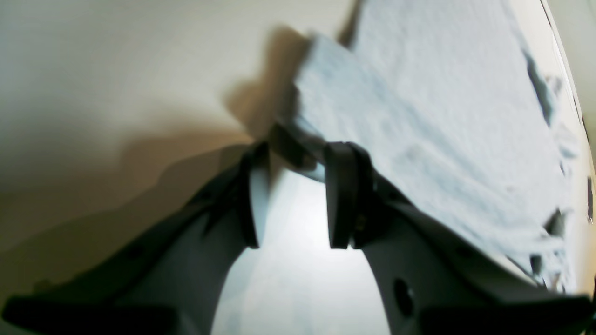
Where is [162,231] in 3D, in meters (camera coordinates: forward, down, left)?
(0.065, 0.016, 0.036)

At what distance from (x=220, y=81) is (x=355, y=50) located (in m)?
0.091

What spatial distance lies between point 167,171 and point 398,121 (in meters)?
0.144

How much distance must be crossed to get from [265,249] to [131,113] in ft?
0.258

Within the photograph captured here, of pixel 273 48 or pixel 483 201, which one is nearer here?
pixel 273 48

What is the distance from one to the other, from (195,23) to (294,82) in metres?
0.051

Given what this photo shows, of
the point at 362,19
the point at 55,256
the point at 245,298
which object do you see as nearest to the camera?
the point at 55,256

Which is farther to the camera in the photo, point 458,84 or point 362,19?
point 458,84

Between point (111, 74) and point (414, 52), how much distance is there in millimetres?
198

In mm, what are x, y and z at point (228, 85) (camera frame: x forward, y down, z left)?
(113, -38, 33)

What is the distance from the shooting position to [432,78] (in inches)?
8.27

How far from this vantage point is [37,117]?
7.8cm

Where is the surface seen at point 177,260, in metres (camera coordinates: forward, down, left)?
(0.061, 0.022, 0.030)

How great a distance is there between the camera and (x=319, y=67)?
0.138 m

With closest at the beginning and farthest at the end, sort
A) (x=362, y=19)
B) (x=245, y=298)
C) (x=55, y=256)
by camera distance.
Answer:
1. (x=55, y=256)
2. (x=245, y=298)
3. (x=362, y=19)

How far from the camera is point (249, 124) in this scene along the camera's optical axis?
11.8cm

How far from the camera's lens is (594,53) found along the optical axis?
0.597 m

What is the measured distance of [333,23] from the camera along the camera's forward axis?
0.150m

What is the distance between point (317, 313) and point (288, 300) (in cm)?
2.1

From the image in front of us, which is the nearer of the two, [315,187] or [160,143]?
[160,143]

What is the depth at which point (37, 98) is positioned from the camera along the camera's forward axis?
78mm

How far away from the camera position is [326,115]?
0.139 meters

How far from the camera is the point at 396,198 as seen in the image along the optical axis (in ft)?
0.272
